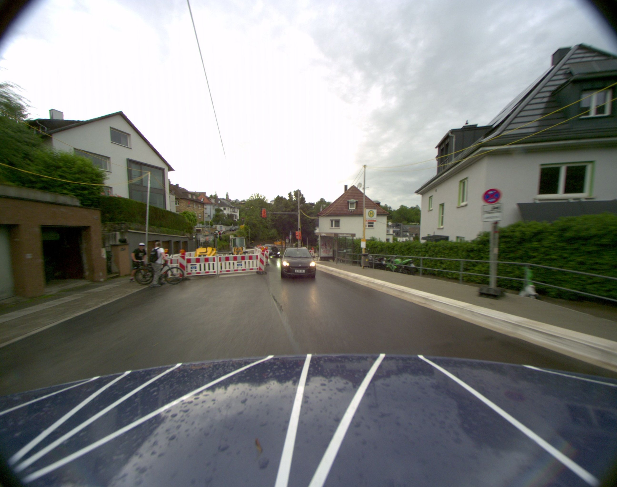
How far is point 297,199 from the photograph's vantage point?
3137 centimetres

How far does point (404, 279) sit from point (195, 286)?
8.97 metres

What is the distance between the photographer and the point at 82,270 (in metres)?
8.99

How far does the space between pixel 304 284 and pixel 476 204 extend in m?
8.61

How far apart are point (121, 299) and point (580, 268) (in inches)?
560

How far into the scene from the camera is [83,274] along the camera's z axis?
9018 mm

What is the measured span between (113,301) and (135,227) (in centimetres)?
817

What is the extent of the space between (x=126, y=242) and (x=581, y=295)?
1865cm

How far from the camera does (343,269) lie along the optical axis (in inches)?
536

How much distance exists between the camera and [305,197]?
31680 mm

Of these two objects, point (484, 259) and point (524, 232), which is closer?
point (524, 232)

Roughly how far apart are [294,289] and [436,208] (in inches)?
508

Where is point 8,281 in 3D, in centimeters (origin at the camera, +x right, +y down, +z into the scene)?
(-858, 102, 617)

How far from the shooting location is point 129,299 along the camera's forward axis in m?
7.18

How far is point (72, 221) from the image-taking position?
26.6ft

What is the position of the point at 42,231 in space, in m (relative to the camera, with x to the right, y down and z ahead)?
(-8.92, -0.50, 7.25)

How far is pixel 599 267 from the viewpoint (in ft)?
19.5

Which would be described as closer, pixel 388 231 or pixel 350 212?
pixel 350 212

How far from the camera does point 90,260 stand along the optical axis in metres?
9.04

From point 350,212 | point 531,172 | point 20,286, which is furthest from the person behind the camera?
point 350,212

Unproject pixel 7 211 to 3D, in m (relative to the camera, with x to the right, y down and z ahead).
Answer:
(-8.25, -0.95, 5.92)

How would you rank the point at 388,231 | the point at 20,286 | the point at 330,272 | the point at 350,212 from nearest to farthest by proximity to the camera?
the point at 20,286
the point at 330,272
the point at 350,212
the point at 388,231

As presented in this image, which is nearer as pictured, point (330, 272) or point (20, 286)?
point (20, 286)
